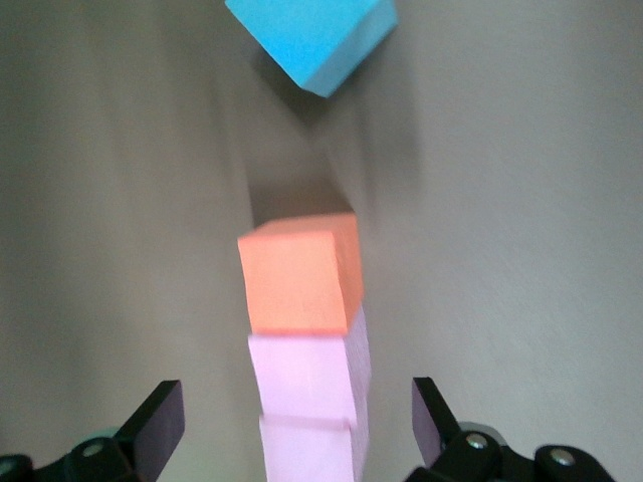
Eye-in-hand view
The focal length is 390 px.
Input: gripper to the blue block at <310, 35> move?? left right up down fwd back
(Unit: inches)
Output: right: 0.2 in; up: 6.1 in; forward: 1.6 in
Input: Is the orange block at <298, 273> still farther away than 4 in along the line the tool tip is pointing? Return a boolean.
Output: false
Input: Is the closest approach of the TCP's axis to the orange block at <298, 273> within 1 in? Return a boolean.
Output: false
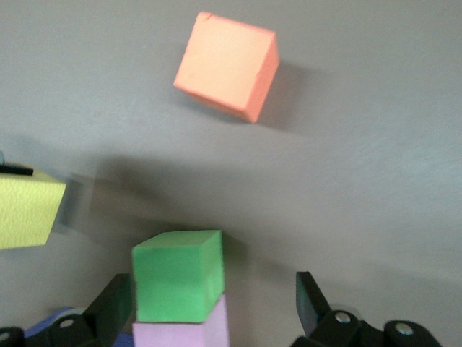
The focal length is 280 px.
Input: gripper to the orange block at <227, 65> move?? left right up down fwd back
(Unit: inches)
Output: right: 0.3 in; up: 5.3 in; forward: 2.2 in
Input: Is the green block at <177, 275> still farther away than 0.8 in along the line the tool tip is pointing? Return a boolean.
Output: true
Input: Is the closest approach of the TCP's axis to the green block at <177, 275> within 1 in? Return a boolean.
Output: false
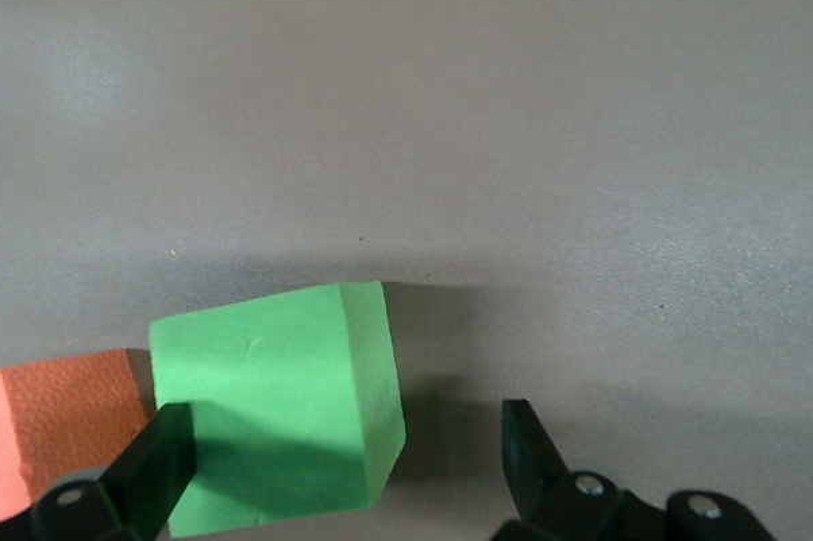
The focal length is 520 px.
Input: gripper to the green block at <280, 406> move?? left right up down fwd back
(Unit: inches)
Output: left: 0.7 in; up: 0.5 in; back: 0.9 in
